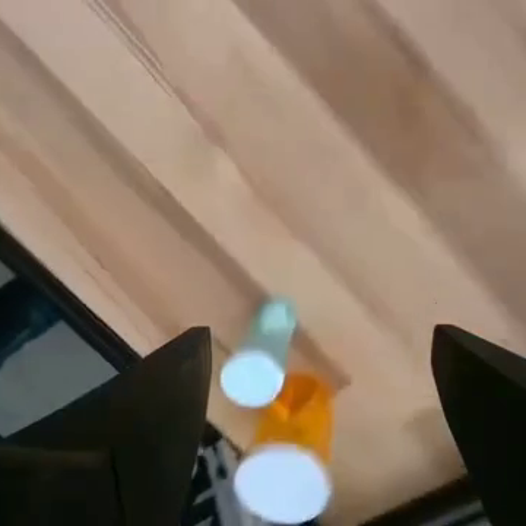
**fingers to the white cap near column 281, row 475 how far
Give it in mm. Digits only.**
139

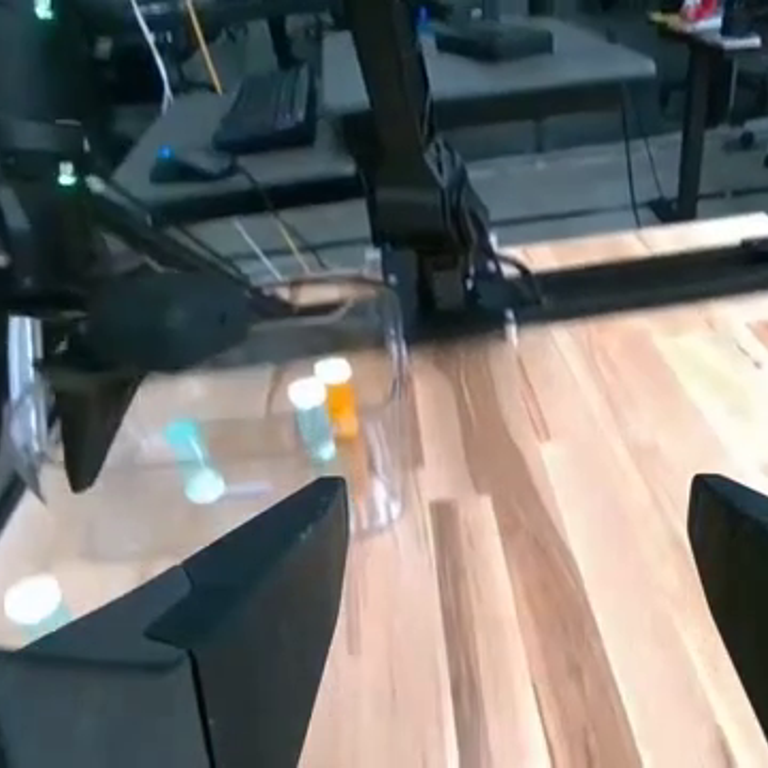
**fingers to the white cap near column 308, row 387 how far
Give it in mm. Digits only.**
429

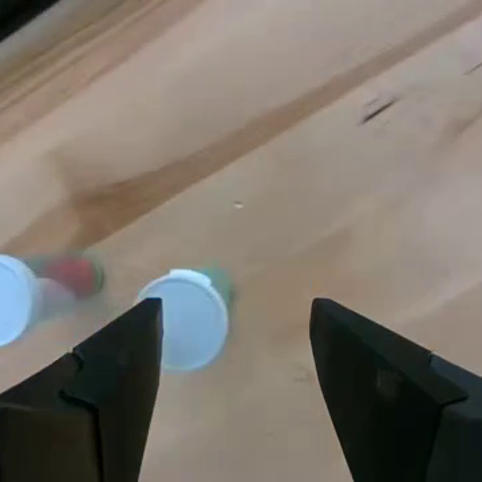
**fingers to the white cap near column 194, row 313 how far
Give it in mm. Digits only.**
13

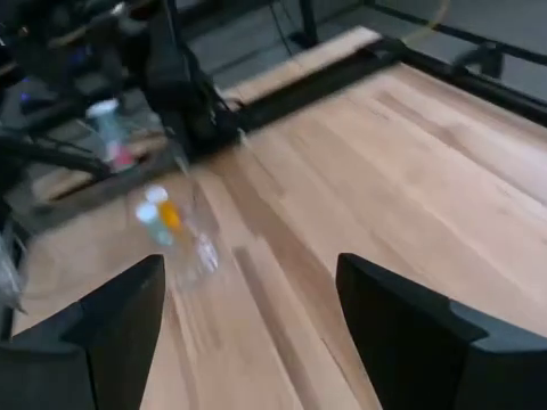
**fingers to the white cap near column 156, row 194 how far
Give it in mm. Digits only.**
407

